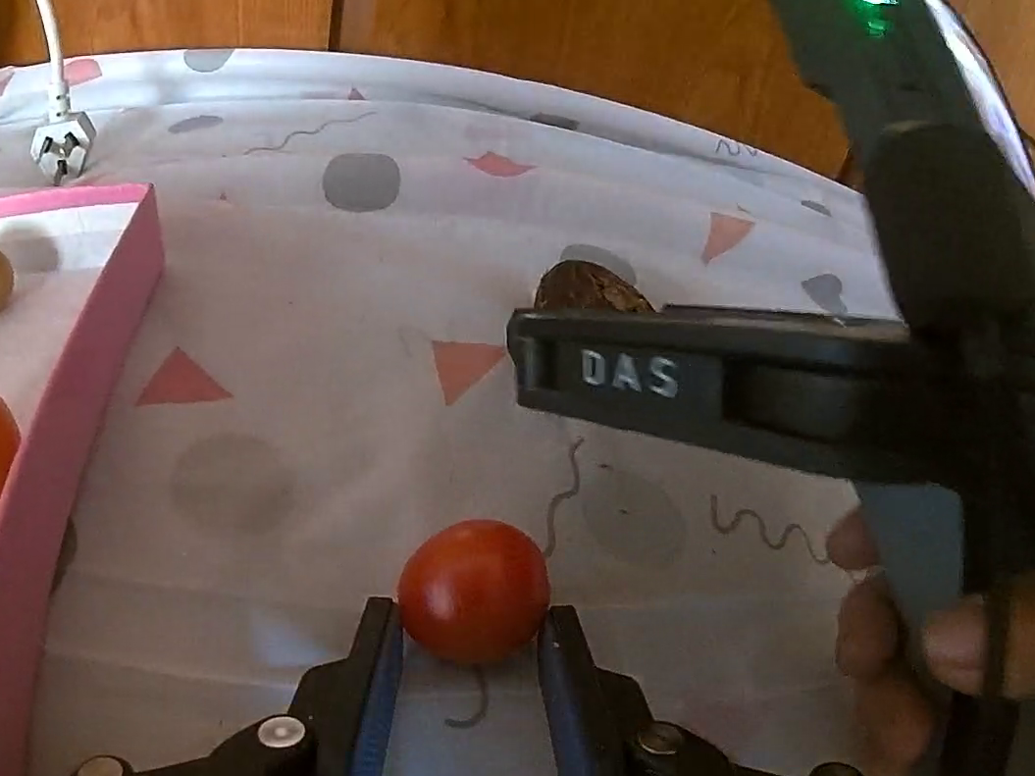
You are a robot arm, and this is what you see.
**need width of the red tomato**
2.9cm.

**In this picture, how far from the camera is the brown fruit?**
18.7cm.

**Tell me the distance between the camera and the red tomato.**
10.8cm.

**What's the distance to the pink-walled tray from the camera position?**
10.6cm.

